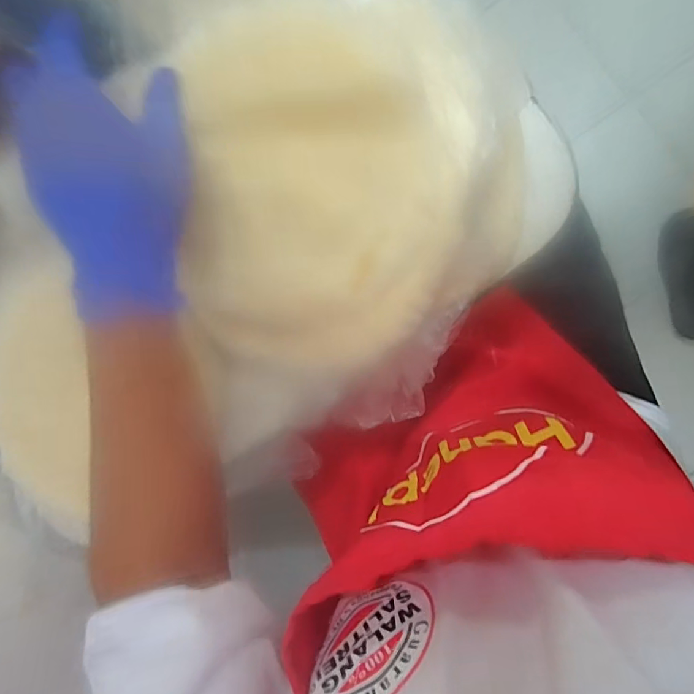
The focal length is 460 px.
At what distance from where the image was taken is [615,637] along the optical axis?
0.609ft

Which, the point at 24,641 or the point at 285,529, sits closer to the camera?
the point at 24,641

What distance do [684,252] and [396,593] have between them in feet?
3.177

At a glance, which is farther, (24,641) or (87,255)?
(24,641)

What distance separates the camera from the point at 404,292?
0.336 meters

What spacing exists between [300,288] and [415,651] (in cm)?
23.5

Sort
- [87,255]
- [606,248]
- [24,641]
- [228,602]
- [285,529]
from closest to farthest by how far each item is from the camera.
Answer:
1. [87,255]
2. [228,602]
3. [24,641]
4. [285,529]
5. [606,248]

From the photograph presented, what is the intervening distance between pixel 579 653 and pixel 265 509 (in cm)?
59.9

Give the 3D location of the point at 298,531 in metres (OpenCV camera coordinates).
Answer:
(-0.073, 0.295, 0.756)

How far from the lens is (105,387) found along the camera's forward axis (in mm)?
305

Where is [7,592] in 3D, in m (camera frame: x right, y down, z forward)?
(-0.293, 0.213, 0.436)

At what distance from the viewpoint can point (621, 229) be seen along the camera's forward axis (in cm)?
98.6

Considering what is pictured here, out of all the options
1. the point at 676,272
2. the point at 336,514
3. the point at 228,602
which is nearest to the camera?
the point at 228,602

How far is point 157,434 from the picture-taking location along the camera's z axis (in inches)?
13.01

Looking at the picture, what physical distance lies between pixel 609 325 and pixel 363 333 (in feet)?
1.290

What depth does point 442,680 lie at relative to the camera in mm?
200

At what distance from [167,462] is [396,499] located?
187 millimetres

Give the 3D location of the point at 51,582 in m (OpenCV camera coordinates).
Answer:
(-0.274, 0.219, 0.464)

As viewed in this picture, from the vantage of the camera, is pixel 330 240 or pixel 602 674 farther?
pixel 330 240

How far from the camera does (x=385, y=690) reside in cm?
21.3

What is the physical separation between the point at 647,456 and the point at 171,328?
338mm

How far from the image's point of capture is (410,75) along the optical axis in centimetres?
31.0

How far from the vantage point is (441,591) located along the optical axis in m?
0.250
